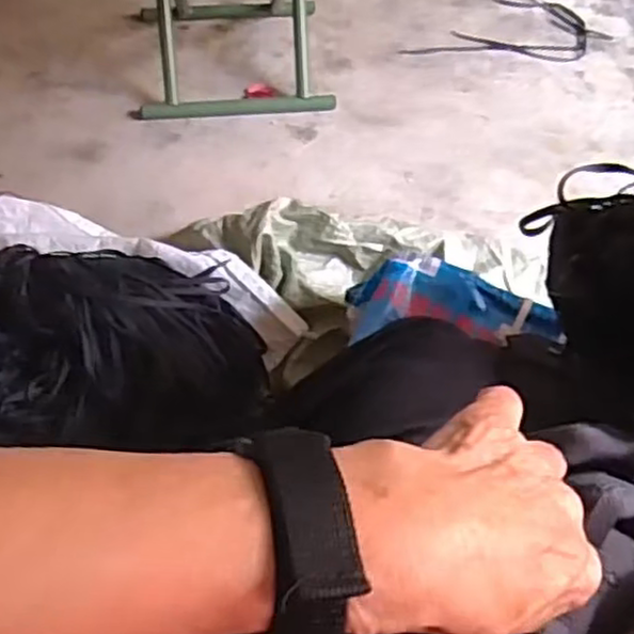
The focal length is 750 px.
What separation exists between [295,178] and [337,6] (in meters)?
0.40

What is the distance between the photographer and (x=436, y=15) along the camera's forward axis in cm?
130.6

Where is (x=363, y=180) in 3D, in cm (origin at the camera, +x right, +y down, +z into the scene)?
(7.0, -20.5, 111.5)

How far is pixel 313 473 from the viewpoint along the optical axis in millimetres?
212

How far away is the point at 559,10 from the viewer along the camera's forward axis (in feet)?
4.47

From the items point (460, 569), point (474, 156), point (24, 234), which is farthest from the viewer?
point (474, 156)

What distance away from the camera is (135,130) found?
44.56 inches

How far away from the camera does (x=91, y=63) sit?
1.21 meters

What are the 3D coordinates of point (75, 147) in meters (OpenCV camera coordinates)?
(-0.365, -0.255, 1.113)

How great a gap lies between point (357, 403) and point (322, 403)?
0.02 meters

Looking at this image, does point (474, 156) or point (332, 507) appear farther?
point (474, 156)

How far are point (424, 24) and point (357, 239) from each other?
0.60 metres

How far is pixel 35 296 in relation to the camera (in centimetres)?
84.1

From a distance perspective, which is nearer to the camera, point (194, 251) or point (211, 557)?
point (211, 557)

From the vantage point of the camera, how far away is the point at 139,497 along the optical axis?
0.19 m

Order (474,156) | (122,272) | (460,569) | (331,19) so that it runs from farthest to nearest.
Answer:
1. (331,19)
2. (474,156)
3. (122,272)
4. (460,569)

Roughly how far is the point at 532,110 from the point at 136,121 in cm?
64.3

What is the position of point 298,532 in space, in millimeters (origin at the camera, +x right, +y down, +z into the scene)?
(-5, 55, 199)

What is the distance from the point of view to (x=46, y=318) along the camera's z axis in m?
0.83

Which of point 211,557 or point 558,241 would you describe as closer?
point 211,557

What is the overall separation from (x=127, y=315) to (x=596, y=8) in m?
1.10

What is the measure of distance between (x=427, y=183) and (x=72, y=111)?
1.847ft

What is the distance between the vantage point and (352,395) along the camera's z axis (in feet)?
1.44
